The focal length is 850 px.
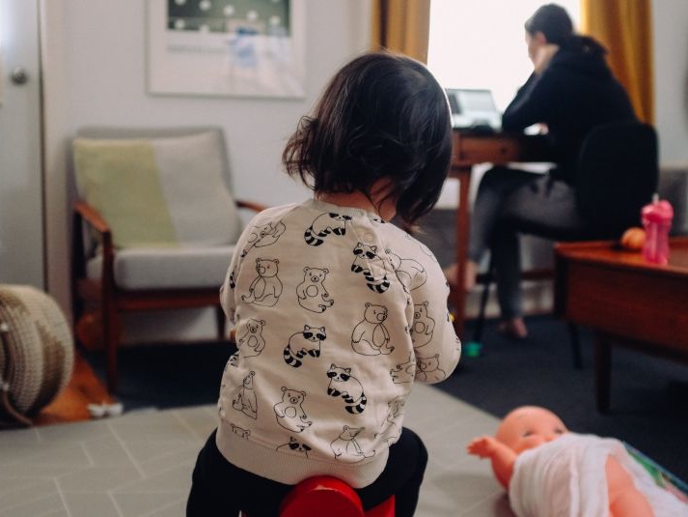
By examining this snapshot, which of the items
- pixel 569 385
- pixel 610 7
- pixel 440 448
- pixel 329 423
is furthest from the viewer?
pixel 610 7

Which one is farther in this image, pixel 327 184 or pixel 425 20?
pixel 425 20

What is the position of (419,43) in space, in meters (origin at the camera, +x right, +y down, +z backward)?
(0.31, -0.88, -3.50)

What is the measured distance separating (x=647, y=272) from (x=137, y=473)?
1.28 meters

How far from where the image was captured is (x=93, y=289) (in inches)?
105

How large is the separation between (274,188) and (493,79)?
117 cm

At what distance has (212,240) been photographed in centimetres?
299

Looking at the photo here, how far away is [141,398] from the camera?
99.0 inches

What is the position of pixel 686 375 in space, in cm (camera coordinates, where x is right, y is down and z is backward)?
(113, 39, -278)

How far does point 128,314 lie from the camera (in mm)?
3225

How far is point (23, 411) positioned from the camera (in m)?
2.19

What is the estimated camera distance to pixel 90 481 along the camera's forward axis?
1.82 m

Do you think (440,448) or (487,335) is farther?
(487,335)

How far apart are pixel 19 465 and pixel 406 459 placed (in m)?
1.19

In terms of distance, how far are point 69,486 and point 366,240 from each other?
1.13m

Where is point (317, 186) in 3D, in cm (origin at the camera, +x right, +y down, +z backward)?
(-3, -8, -101)

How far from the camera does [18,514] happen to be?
164 cm

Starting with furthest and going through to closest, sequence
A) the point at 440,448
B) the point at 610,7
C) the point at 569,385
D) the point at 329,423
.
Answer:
the point at 610,7 → the point at 569,385 → the point at 440,448 → the point at 329,423

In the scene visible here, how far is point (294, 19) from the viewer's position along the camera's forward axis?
133 inches

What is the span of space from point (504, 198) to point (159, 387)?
1.37m

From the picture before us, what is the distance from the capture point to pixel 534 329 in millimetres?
3569

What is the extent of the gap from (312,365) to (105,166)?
217 cm

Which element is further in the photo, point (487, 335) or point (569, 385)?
point (487, 335)
